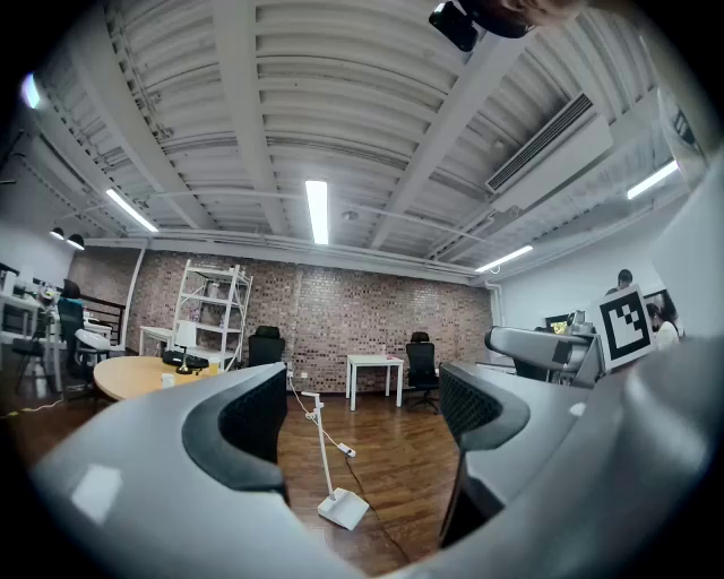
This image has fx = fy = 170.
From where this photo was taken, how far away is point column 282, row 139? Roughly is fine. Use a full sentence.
Measured from the camera, point column 282, row 139 is 4 feet away.

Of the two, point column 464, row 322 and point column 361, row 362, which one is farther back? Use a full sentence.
Of the pair point column 464, row 322 and point column 361, row 362, the one farther out is point column 464, row 322.

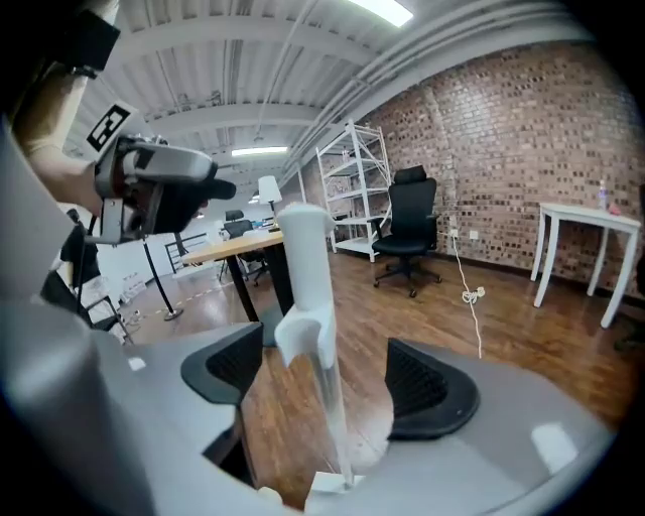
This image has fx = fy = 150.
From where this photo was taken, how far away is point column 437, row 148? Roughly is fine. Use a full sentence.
Measured from the camera, point column 437, row 148 is 4 feet away.

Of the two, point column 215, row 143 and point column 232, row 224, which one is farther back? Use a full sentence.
Of the pair point column 215, row 143 and point column 232, row 224, the one farther out is point column 215, row 143.

